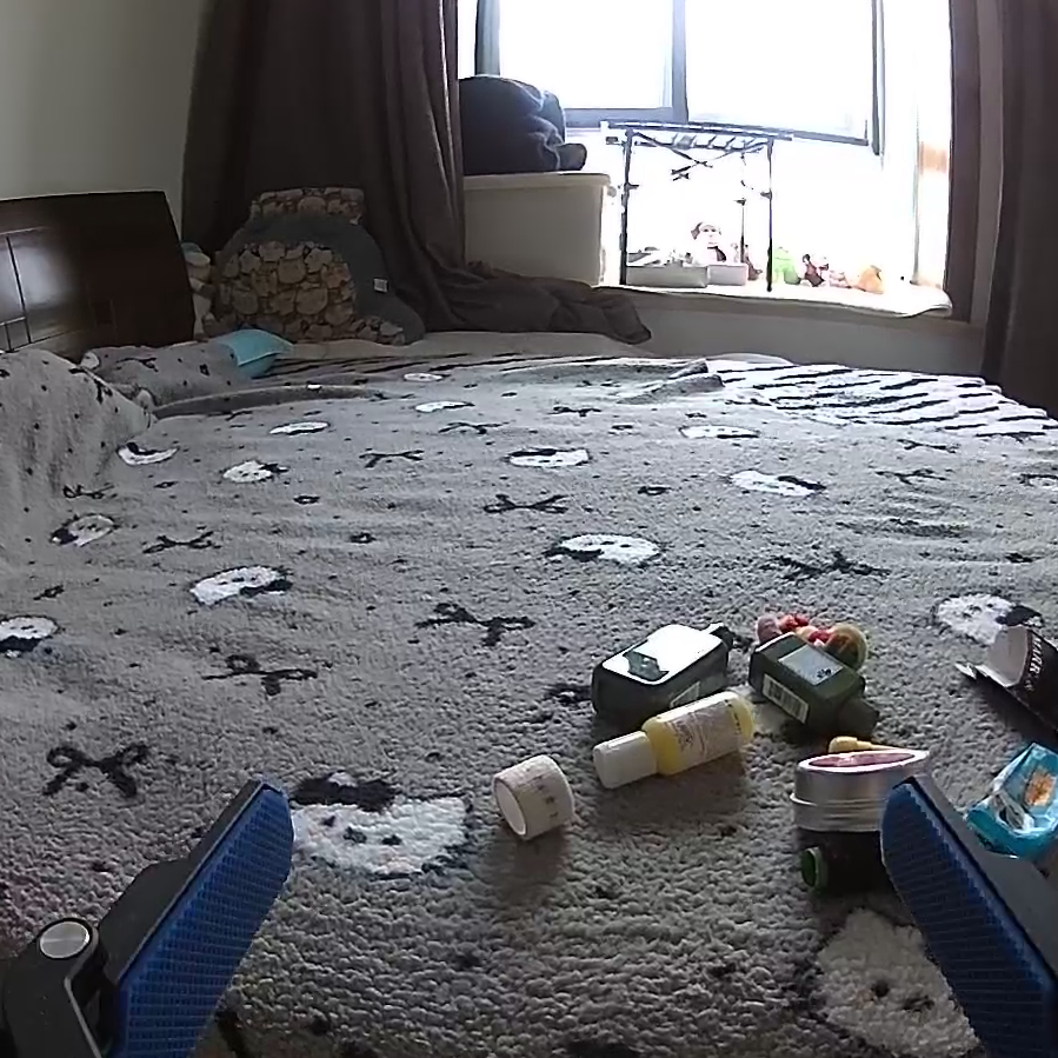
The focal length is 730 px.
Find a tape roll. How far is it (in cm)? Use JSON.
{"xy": [532, 796], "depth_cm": 30.9}
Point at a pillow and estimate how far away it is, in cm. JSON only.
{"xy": [303, 278], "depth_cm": 157.4}
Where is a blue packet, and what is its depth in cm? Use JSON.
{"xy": [1029, 816], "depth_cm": 29.6}
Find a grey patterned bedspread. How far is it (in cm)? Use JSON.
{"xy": [356, 578], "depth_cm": 56.6}
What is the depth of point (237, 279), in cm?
155.5
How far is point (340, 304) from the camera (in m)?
1.625
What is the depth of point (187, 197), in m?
1.543
